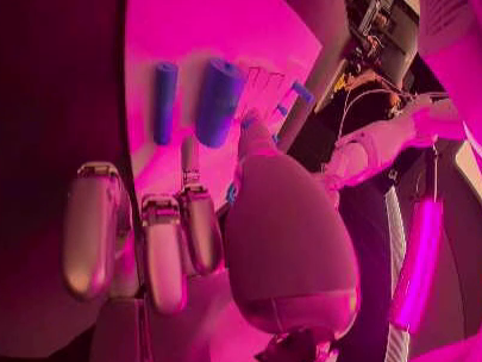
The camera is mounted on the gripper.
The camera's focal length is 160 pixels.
[request] How wide must the gripper open to fit around the fat blue cylinder at (224, 82), in cm? Digits only.
[reply] 3
[request] Give the depth of the fat blue cylinder at (224, 82) relative to the camera. (in cm) Digits only.
[reply] 11
